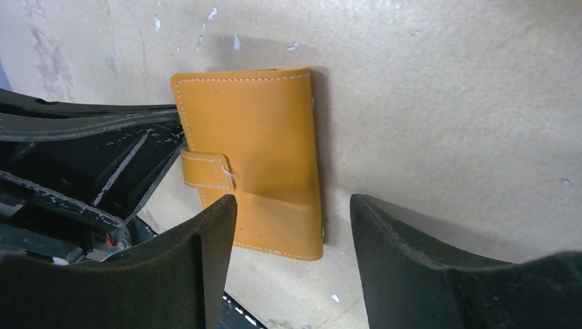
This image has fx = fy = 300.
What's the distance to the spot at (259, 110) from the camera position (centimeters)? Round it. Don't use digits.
fourteen centimetres
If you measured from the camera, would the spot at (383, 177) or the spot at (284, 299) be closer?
the spot at (383, 177)
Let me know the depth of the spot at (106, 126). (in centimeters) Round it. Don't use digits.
fifteen centimetres
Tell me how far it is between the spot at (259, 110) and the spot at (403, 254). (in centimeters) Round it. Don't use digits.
nine centimetres
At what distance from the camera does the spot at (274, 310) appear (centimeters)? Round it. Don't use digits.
twenty-five centimetres
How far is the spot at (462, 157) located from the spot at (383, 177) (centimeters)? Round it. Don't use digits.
three centimetres
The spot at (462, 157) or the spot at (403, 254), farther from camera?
the spot at (462, 157)
